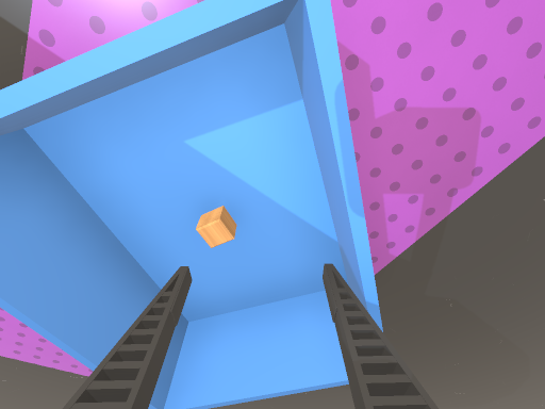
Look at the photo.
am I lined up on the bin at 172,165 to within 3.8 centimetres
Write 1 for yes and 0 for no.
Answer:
0
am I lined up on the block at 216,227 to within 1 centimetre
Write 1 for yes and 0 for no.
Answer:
0
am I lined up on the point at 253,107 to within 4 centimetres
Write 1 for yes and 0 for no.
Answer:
0
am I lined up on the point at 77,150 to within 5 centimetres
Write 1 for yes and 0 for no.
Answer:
0
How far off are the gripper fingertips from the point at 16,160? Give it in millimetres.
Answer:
Approximately 139 millimetres
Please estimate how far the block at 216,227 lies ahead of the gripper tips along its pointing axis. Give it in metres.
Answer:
Approximately 0.028 metres
